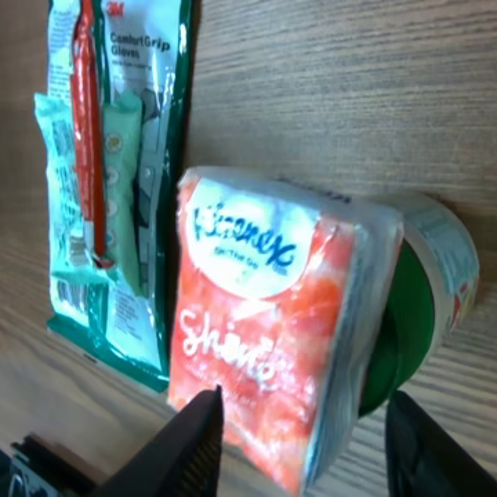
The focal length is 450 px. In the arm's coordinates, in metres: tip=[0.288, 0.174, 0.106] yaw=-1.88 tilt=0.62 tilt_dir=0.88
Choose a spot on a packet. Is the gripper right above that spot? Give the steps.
Packet: pixel (290, 247)
Where the gripper would land: (325, 392)
Offset right in the picture: about -0.008 m
Offset up in the picture: about 0.033 m
Picture right, in the arm's axes = (cos(yaw), sin(yaw)) = (cos(-1.88), sin(-1.88)) = (-0.304, -0.953)
Picture up, in the arm's axes = (-sin(yaw), cos(yaw)) = (0.953, -0.304)
Move = offset right * picture right + offset up * picture up = -0.008 * (-0.304, -0.953) + 0.033 * (0.953, -0.304) = (0.034, -0.002) m
New position = tip + move = (0.288, 0.174) + (0.034, -0.002) = (0.322, 0.172) m
Length of the move = sqrt(0.034^2 + (-0.002)^2) = 0.034 m
Lined up (within 0.02 m)? 0.034 >= 0.02, so no
